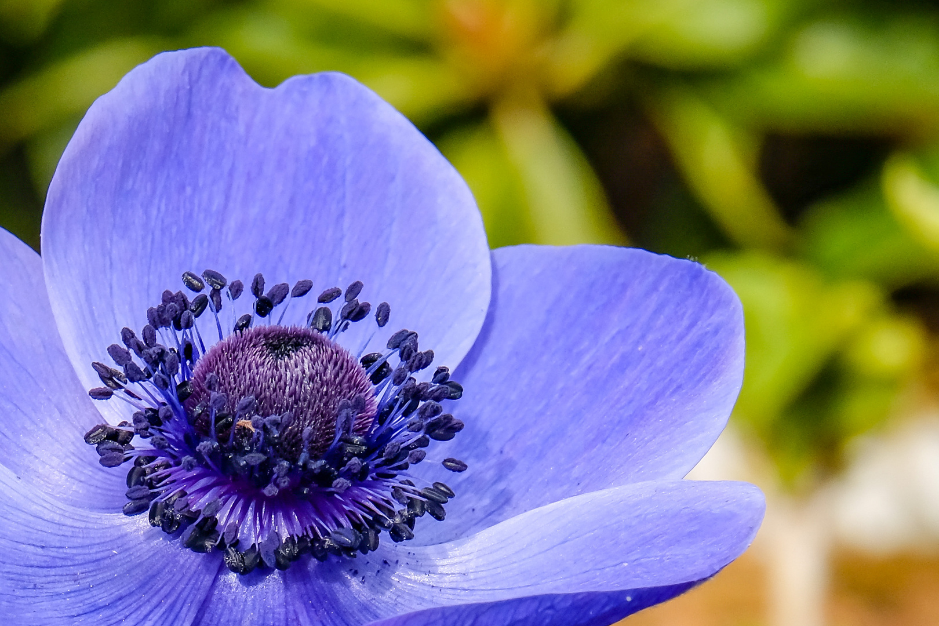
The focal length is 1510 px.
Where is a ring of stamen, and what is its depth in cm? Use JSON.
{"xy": [274, 425], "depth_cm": 9.9}
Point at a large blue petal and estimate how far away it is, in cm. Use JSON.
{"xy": [257, 203], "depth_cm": 10.9}
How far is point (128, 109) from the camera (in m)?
0.104
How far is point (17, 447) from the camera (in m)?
0.100
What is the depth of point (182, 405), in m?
0.104
